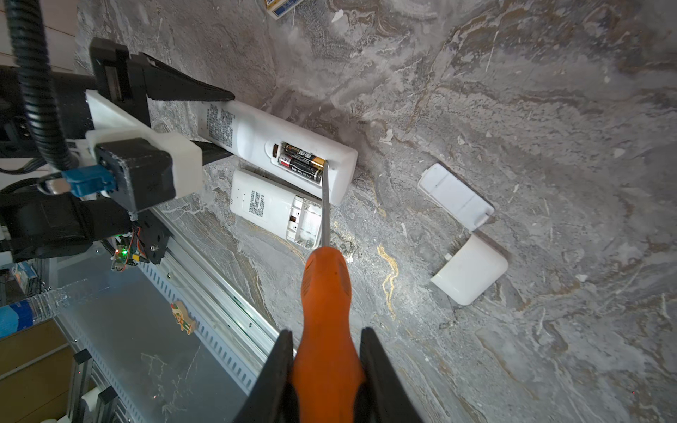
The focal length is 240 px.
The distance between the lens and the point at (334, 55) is 231 millimetres.
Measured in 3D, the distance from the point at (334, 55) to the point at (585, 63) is 188 millimetres.
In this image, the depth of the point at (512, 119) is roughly 181 millimetres.
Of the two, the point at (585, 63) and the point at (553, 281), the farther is the point at (553, 281).
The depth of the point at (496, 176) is 191 millimetres.
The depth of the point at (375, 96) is 221 millimetres.
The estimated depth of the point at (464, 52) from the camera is 187 millimetres.
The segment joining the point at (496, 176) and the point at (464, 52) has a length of 96 millimetres.
